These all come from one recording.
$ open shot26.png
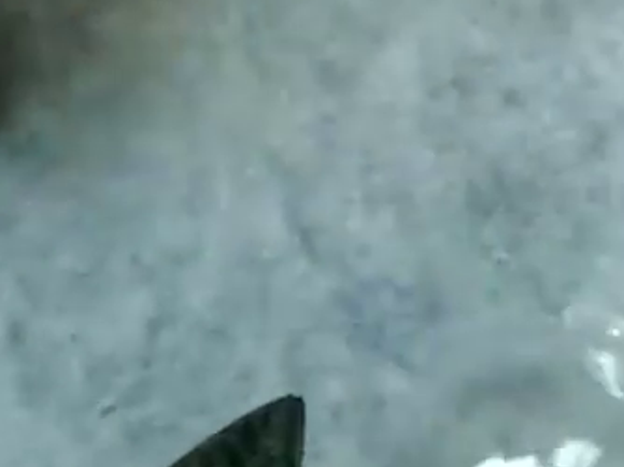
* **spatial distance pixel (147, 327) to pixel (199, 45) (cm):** 5
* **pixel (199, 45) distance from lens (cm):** 12
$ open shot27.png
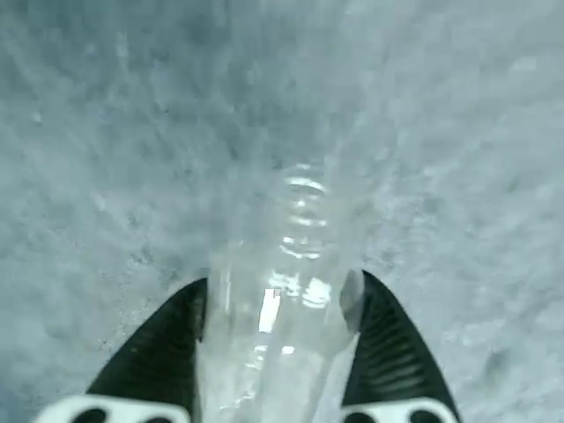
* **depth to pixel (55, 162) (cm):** 14
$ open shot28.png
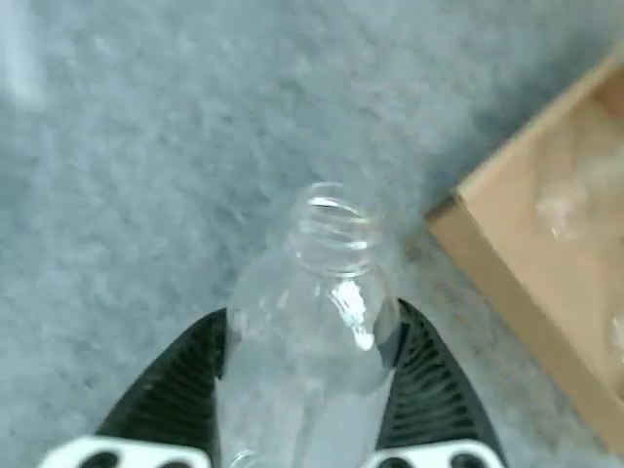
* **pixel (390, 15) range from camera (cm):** 26
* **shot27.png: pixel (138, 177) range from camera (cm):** 15
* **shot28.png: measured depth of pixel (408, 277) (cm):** 22
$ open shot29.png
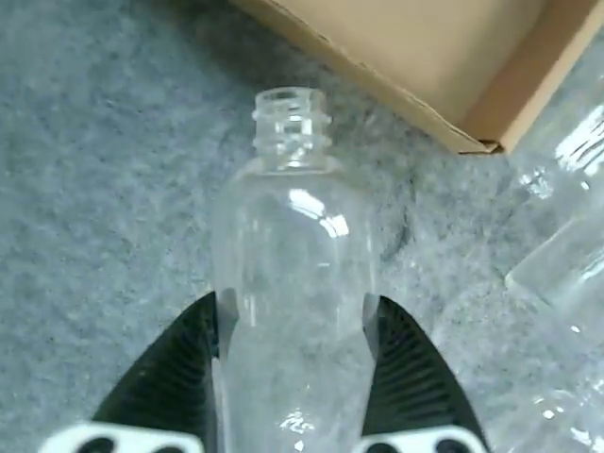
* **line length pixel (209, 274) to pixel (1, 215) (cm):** 9
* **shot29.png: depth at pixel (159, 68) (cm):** 17
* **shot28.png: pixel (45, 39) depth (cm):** 22
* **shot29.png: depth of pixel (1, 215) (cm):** 18
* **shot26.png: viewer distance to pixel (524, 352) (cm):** 12
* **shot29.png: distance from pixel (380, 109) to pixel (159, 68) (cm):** 9
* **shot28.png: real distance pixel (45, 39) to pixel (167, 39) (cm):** 6
